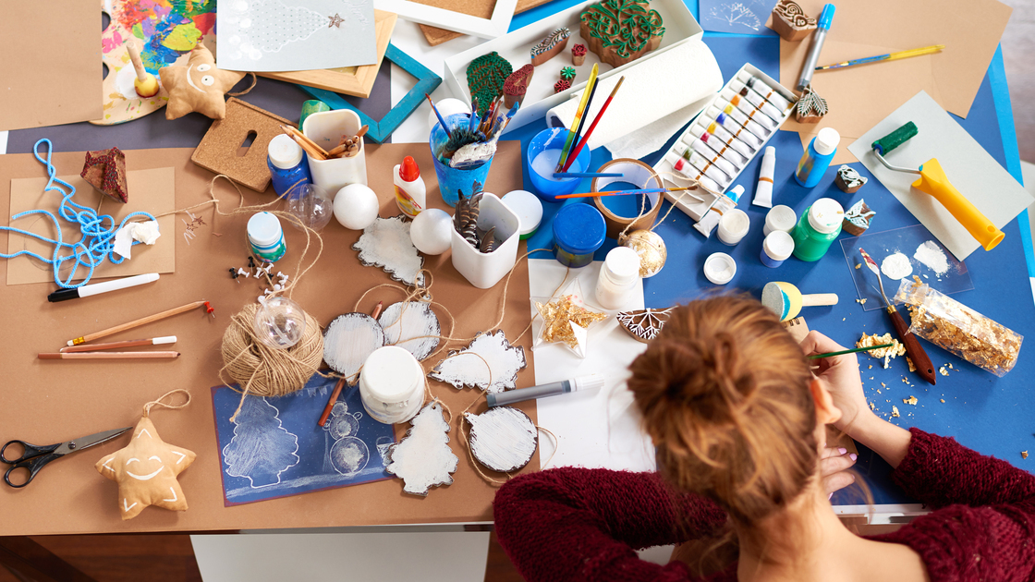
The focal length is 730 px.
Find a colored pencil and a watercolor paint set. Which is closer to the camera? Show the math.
Colored pencil: pixel (135, 323), depth ≈ 80.9 cm
Watercolor paint set: pixel (726, 138), depth ≈ 91.6 cm
Comparison: 80.9 < 91.6
Closer: colored pencil
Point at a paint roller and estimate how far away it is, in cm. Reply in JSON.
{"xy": [940, 188], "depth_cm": 90.4}
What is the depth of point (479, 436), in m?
0.782
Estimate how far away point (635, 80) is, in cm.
90.6
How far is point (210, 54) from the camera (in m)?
0.921
